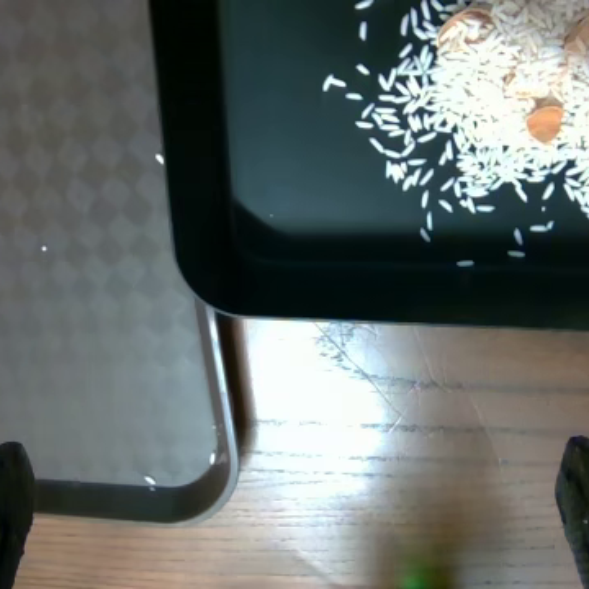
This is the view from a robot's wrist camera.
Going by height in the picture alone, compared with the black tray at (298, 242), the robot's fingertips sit lower.
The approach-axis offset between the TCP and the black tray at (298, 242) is 5.6 inches.
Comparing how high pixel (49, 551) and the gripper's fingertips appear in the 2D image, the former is lower.
